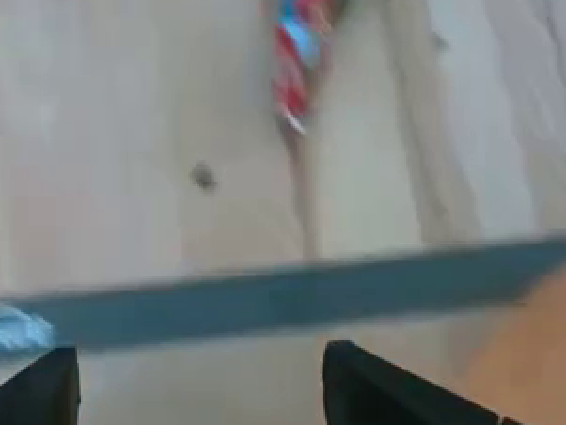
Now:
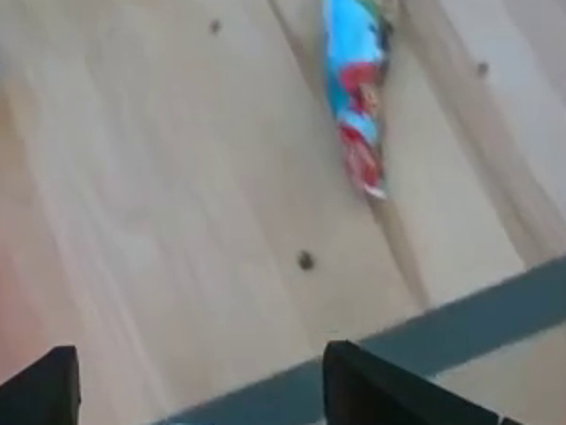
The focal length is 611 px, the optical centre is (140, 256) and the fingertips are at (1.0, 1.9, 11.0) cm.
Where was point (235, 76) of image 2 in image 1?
out of view
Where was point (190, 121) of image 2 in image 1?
[131, 5]
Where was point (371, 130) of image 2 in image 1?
[307, 47]
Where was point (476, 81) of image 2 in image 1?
[430, 51]
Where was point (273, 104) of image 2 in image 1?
[222, 13]
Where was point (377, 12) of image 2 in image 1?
out of view
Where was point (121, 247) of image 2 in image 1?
[14, 113]
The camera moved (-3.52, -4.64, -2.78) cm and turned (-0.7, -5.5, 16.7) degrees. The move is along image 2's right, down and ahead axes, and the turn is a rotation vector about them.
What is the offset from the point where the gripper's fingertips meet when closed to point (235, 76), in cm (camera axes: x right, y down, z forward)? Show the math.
In image 1: out of view, so can't triangulate
Depth ≈ 29.6 cm
Right of the camera = (x - centre x) * depth / focal length = (235 - 140) * 29.6 / 611 = 4.6 cm
Down from the camera = (y - centre y) * depth / focal length = (76 - 256) * 29.6 / 611 = -8.7 cm
Offset = (right, down, depth) - fingertips = (4.6, -8.7, 29.6) - (1.0, 1.9, 11.0) = (3.6, -10.6, 18.6) cm
Would the fingertips close on that exact spot? no
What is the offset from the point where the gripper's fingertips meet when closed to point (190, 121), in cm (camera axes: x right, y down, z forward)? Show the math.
In image 1: (131, 5)
Lens distortion: small
Without the rotation = (131, 5) rotated by (0.7, 5.5, -16.7) degrees = (116, 2)
Shift in y = 2 - 121 = -119 px
Pixels from centre = 2 - 256 = -254 px
Depth = (focal length * move down - pixels from centre * move ahead) / shift = (611 * (-4.64) - (-254) * (-2.78)) / (-119) = (-2835.04 - 706.12) / (-119) = -3541.16 / (-119) = 29.8 cm
Right of the camera = (x - centre x) * depth / focal length = (190 - 140) * 29.8 / 611 = 2.4 cm
Down from the camera = (y - centre y) * depth / focal length = (121 - 256) * 29.8 / 611 = -6.6 cm
Offset = (right, down, depth) - fingertips = (2.4, -6.6, 29.8) - (1.0, 1.9, 11.0) = (1.4, -8.5, 18.8) cm
Would the fingertips close on that exact spot? no
